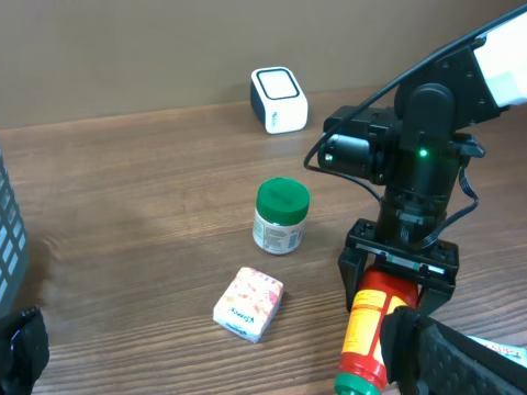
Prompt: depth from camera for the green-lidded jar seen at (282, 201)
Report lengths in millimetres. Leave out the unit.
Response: 439

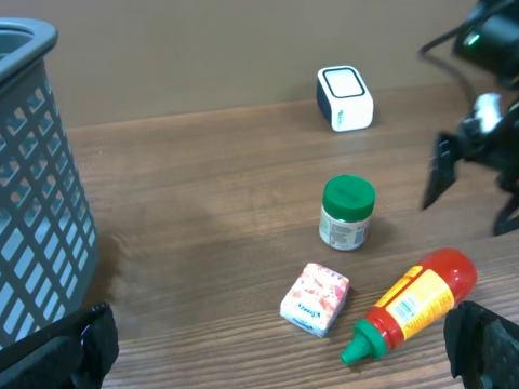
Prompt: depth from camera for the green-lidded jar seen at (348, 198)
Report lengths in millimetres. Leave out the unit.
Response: 439

